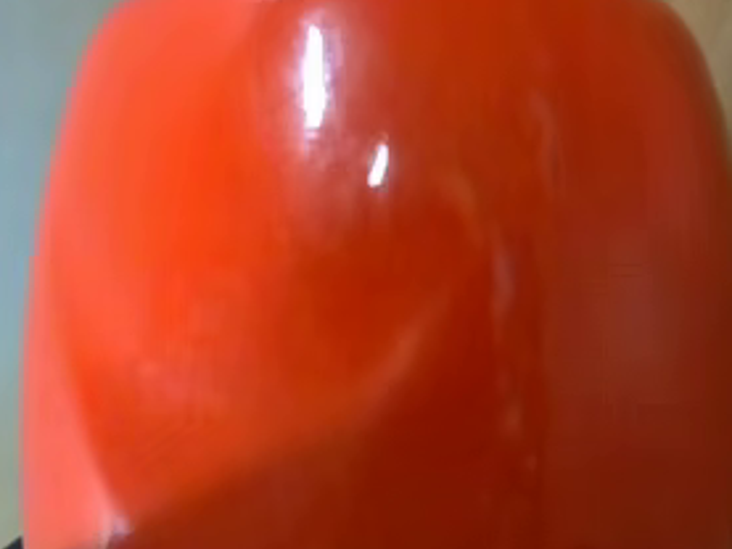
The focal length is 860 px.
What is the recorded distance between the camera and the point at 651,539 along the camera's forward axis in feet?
0.203

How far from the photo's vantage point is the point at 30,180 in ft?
0.568

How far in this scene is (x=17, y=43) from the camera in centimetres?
16.0

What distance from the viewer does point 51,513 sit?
67 mm

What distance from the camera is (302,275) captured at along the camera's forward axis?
0.060 m

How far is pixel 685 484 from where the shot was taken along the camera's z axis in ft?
0.208

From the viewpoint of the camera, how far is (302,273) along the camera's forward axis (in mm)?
60
